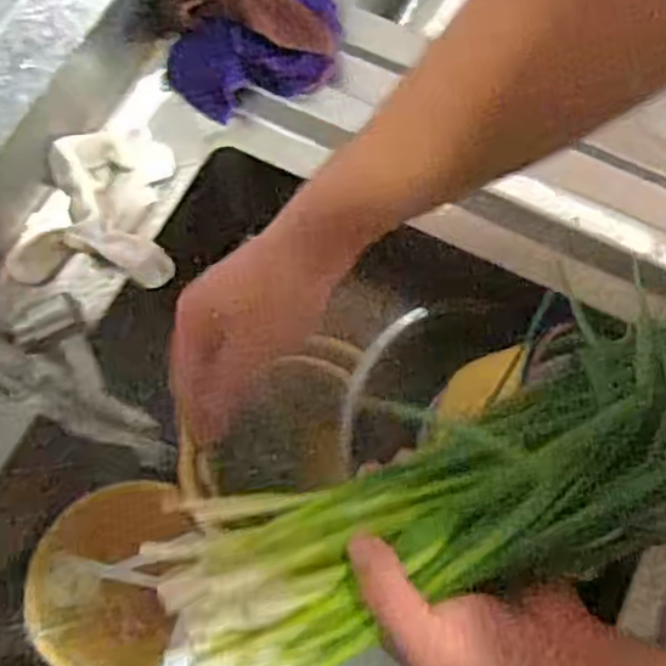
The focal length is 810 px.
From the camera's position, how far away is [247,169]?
64.5cm

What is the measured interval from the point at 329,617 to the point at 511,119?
0.270 m

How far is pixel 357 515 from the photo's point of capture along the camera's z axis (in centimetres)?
42.6

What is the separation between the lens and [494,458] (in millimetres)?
426

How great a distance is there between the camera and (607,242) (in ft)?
1.872

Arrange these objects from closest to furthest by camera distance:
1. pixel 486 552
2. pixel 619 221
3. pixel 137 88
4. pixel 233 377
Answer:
pixel 486 552 → pixel 233 377 → pixel 619 221 → pixel 137 88

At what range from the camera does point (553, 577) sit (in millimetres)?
410

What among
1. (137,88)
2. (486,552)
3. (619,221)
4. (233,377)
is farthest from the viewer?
(137,88)

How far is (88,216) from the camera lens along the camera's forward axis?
0.599 m

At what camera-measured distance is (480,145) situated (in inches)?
16.15

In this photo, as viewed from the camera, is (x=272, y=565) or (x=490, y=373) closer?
(x=272, y=565)

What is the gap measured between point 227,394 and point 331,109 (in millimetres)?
247

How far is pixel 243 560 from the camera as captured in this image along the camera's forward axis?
1.444 feet

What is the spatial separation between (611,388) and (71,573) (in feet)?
1.491

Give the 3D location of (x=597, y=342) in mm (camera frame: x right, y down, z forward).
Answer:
(160, 6, 473)

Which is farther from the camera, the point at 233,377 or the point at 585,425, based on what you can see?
the point at 233,377

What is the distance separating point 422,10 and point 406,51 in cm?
20.9

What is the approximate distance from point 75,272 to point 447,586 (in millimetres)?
373

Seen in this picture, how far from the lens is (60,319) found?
0.570 meters

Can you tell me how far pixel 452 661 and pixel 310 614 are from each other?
7.8cm

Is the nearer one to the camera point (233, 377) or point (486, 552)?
point (486, 552)

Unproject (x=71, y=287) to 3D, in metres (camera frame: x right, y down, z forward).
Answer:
(-0.188, -0.035, 0.629)

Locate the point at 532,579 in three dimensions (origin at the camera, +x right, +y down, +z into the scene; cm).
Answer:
(10.2, 12.4, 40.8)
